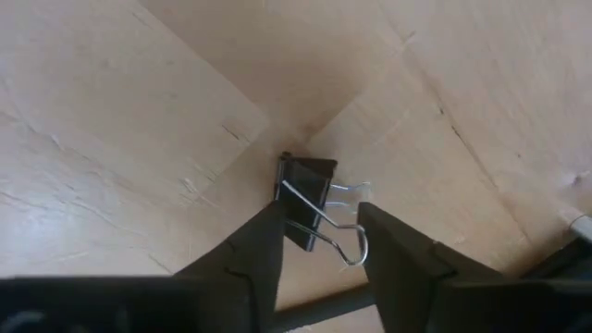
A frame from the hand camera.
closer: the point at (x=576, y=95) or the point at (x=41, y=178):
the point at (x=41, y=178)
the point at (x=532, y=28) camera distance:
10cm
the point at (x=271, y=80) camera depth:
9cm
